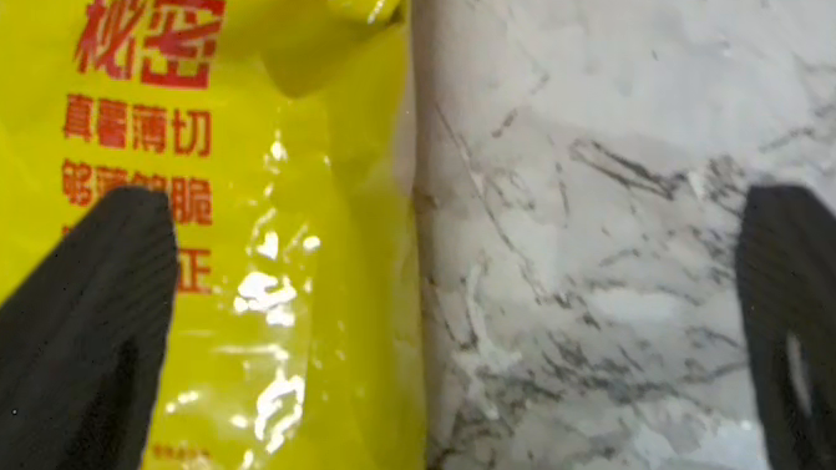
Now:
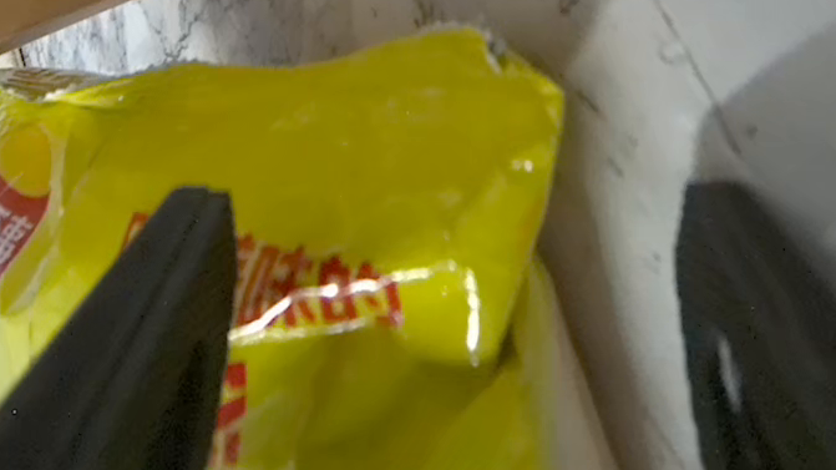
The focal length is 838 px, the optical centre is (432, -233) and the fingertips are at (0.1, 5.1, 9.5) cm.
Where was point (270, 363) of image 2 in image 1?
[251, 1]
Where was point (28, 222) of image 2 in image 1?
out of view
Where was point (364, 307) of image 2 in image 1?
out of view
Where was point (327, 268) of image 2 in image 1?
out of view
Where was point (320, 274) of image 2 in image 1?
out of view
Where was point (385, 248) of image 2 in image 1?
out of view
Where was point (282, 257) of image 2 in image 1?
out of view
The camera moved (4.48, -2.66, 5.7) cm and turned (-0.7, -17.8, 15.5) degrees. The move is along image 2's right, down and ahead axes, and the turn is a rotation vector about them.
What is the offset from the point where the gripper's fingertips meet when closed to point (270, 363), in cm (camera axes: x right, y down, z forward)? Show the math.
Match in image 1: (251, 1)
Lens distortion: small
Without the rotation = (251, 1) rotated by (0.7, 17.8, -15.5) degrees = (578, -7)
Parallax in y = -7 - 363 = -370 px
Pixels from centre = -7 - (-233) = 226 px
Depth = (focal length * move down - pixels from centre * move ahead) / parallax = (838 * (-2.66) - 226 * 5.7) / (-370) = (-2229.08 - 1288.2) / (-370) = -3517.28 / (-370) = 9.5 cm
Right of the camera: about -1.8 cm
Down from the camera: about 6.3 cm
Offset = (right, down, depth) - fingertips = (-1.8, 6.3, 9.5) - (0.1, 5.1, 9.5) = (-1.9, 1.2, 0.0) cm
Between the fingers? maybe
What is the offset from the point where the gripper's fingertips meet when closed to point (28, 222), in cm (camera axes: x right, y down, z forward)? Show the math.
Match in image 1: out of view, so can't triangulate
Estimated depth: about 14.9 cm
Right of the camera: about -7.2 cm
Down from the camera: about 7.6 cm
Offset = (right, down, depth) - fingertips = (-7.2, 7.6, 14.9) - (0.1, 5.1, 9.5) = (-7.3, 2.5, 5.4) cm
Between the fingers? no
